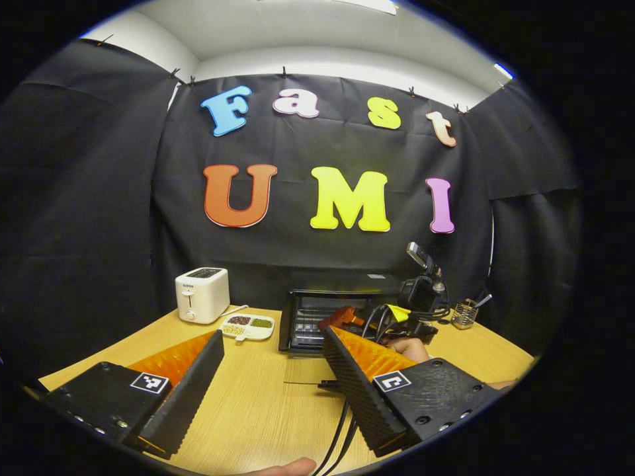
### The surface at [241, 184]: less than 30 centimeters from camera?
No

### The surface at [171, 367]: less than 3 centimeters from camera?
No

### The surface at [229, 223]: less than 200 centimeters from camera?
Yes

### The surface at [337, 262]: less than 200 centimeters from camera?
Yes

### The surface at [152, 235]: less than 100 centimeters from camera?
Yes

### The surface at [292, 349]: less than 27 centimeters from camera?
No

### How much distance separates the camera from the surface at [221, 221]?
76.7 centimeters

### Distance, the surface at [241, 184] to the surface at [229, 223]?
19.3 centimeters

